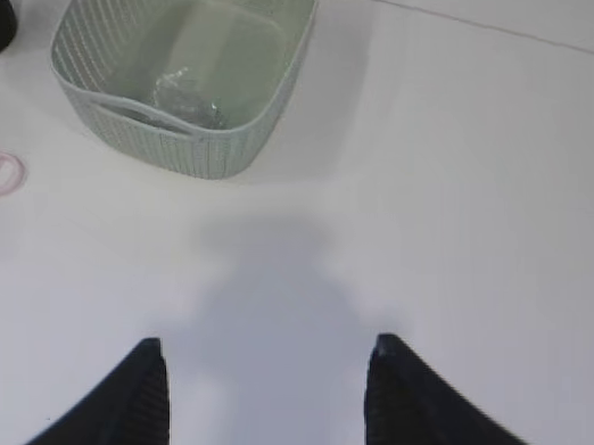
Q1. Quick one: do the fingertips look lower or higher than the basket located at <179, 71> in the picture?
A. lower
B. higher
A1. A

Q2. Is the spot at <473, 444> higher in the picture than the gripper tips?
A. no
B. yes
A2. A

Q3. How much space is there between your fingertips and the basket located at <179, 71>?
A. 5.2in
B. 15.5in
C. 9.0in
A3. B

